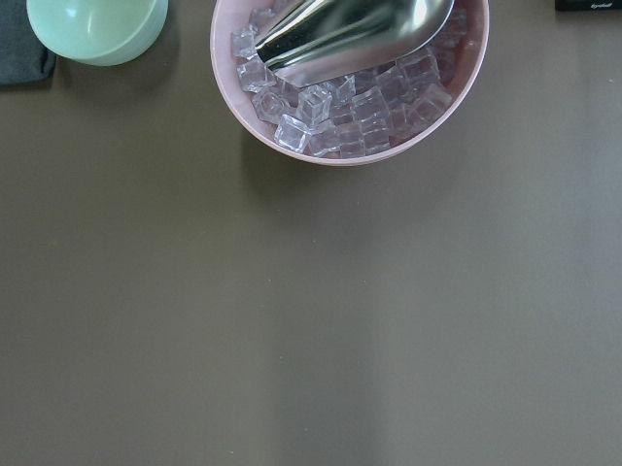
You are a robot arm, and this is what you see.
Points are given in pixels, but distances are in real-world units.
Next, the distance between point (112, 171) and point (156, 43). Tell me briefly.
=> About 13.7cm apart.
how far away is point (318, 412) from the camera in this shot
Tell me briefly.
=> Close to 39.5cm.
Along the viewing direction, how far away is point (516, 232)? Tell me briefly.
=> It's roughly 38.1cm from the lens.
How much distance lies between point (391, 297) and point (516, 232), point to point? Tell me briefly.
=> That's roughly 11.9cm.
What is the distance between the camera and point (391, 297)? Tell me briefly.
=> Somewhere near 39.3cm.
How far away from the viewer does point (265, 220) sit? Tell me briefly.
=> The camera is 41.8cm from point (265, 220).
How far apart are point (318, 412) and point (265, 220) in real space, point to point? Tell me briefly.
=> Roughly 17.7cm.
